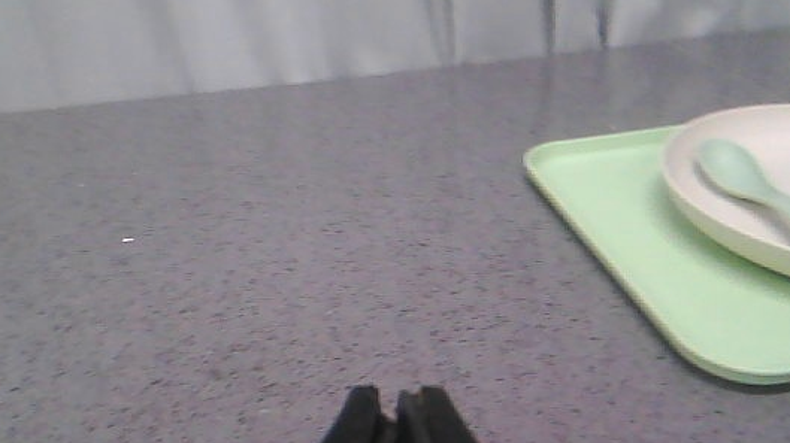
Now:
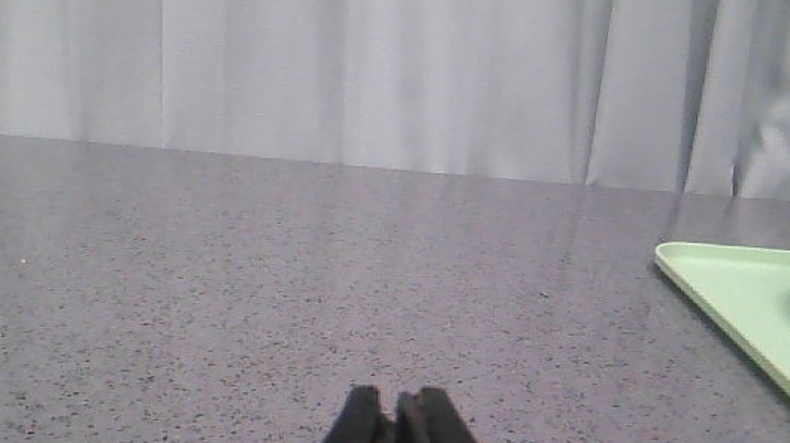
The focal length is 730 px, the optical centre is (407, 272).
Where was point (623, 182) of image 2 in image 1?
[491, 54]
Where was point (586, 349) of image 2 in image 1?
[470, 311]
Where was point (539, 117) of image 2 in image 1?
[393, 0]
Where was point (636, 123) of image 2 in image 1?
out of view
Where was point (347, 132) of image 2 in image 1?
[190, 54]
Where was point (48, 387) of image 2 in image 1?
out of view
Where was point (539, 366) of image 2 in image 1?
[427, 347]
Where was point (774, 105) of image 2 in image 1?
out of view
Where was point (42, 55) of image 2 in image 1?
out of view
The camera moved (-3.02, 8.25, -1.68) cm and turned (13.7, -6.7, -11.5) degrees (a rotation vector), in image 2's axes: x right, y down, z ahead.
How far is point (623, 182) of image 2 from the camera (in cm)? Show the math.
In image 1: (491, 54)
Lens distortion: small
Corrected for the turn = (491, 54) rotated by (-13.7, 6.7, 11.5) degrees = (598, 260)
Parallax in y = 260 − 182 = 78 px
Pixels from centre = 260 − 272 = -12 px
Depth = (focal length × move down − pixels from centre × move ahead) / parallax = (730 × 8.25 − (-12) × (-1.68)) / 78 = (6022.5 − 20.16) / 78 = 6002.34 / 78 = 77.0 cm
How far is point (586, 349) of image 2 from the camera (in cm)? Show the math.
In image 1: (470, 311)
Lens distortion: small
Corrected for the turn = (470, 311) rotated by (-13.7, 6.7, 11.5) degrees = (534, 515)
Parallax in y = 515 − 349 = 166 px
Pixels from centre = 515 − 272 = 243 px
Depth = (focal length × move down − pixels from centre × move ahead) / parallax = (730 × 8.25 − 243 × (-1.68)) / 166 = (6022.5 − (-408.24)) / 166 = 6430.74 / 166 = 38.7 cm
